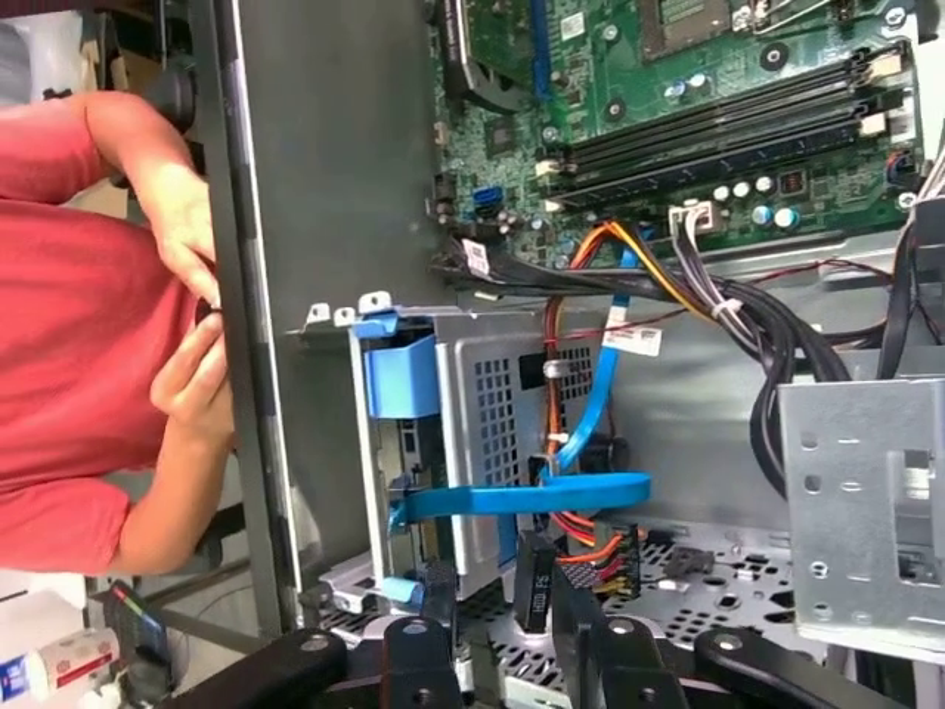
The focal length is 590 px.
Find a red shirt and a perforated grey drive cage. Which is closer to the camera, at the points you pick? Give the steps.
Red shirt: at (81, 327), depth: about 67.0 cm
Perforated grey drive cage: at (495, 429), depth: about 24.4 cm
Comparison: 24.4 < 67.0
Closer to the camera: perforated grey drive cage
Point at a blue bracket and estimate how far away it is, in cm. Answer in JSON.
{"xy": [402, 374], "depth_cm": 21.7}
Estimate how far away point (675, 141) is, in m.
0.28
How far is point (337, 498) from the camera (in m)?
0.29
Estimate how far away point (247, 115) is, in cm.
24.8
